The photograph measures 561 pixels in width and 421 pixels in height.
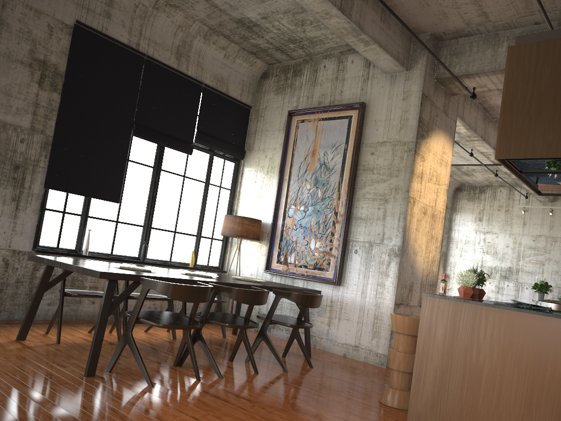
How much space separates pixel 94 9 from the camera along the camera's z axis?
7.33m

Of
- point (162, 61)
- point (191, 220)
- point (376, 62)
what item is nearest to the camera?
point (376, 62)

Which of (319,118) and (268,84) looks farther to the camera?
(268,84)

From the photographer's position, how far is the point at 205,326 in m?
8.75

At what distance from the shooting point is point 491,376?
3.93 meters

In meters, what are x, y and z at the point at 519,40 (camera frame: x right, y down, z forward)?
(2.11, -1.64, 4.29)

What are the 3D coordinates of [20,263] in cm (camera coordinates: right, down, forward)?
(-362, 52, 677)

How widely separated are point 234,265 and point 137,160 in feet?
9.29

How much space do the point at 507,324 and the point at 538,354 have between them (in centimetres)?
30

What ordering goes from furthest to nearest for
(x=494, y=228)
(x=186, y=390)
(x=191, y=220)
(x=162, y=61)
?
1. (x=494, y=228)
2. (x=191, y=220)
3. (x=162, y=61)
4. (x=186, y=390)

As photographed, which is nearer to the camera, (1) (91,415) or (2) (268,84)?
(1) (91,415)

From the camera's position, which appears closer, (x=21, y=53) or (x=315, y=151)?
(x=21, y=53)

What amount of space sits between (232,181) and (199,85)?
1.98 meters

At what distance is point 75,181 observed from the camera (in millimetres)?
7310

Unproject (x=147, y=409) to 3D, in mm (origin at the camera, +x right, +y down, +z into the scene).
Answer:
(-1083, 1490, 3943)

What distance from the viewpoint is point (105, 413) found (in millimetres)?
3732

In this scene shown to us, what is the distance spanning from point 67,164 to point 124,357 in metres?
3.23

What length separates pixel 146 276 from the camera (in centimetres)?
503

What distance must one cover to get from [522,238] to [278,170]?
11.3m

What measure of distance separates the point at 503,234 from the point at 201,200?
1226 cm

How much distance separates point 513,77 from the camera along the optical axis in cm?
424

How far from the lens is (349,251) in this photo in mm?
8033

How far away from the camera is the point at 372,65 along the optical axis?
8.30 m
